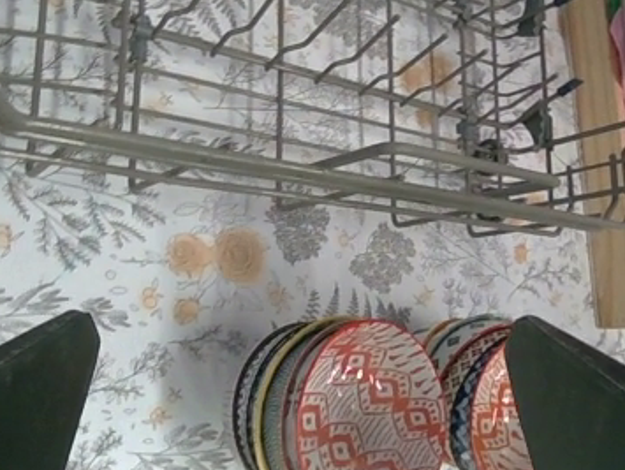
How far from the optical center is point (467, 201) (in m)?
0.423

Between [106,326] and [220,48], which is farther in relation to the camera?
[220,48]

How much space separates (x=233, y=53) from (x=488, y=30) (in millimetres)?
328

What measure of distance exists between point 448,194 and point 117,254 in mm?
214

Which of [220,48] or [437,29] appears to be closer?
[220,48]

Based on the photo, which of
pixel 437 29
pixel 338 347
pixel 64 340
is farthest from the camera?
pixel 437 29

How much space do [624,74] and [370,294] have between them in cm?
34.4

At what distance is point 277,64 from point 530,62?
35.6 centimetres

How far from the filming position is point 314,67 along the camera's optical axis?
0.562 meters

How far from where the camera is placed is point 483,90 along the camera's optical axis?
0.655 metres

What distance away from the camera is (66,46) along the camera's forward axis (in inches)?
17.36

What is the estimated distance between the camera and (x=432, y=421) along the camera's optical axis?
16.93 inches

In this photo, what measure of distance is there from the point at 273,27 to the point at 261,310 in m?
0.226

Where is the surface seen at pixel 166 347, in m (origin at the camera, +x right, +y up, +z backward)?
(-0.097, -0.075, -0.455)

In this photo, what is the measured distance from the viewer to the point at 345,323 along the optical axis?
1.338ft

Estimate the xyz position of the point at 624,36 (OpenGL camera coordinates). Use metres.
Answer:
(0.326, 0.208, -0.706)

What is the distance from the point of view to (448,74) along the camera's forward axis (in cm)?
65.8

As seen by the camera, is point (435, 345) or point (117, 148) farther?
point (435, 345)

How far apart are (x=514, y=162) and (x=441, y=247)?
15.2cm

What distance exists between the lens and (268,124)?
52.8cm

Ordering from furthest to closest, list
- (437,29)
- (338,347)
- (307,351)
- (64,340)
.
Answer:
(437,29), (338,347), (307,351), (64,340)

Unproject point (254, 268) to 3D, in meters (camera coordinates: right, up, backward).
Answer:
(-0.043, -0.024, -0.503)

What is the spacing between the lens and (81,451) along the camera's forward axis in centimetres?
11.7
